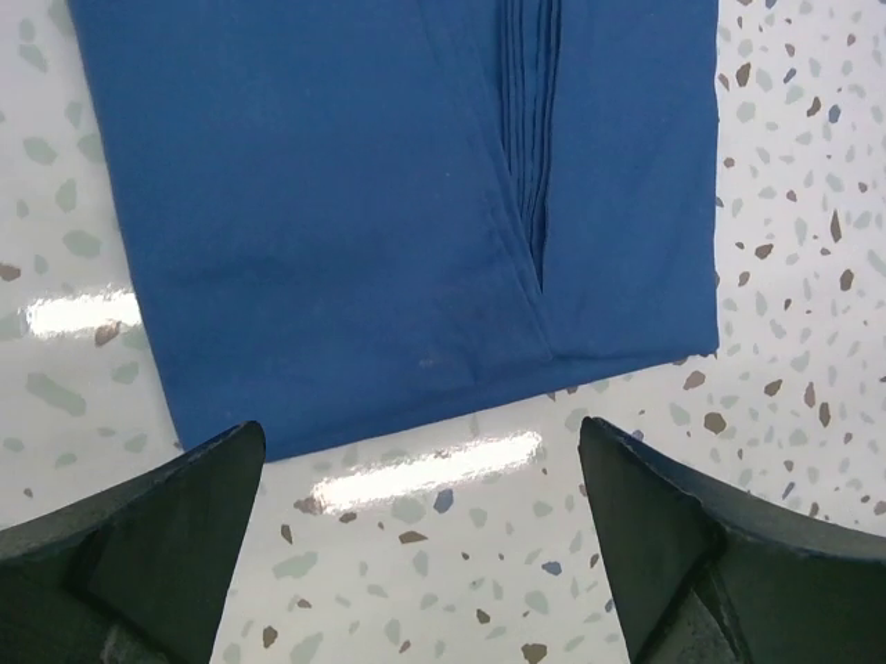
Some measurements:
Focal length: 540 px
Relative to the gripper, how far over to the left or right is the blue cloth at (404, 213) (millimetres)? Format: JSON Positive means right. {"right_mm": -17}
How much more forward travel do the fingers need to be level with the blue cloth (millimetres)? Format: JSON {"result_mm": 177}
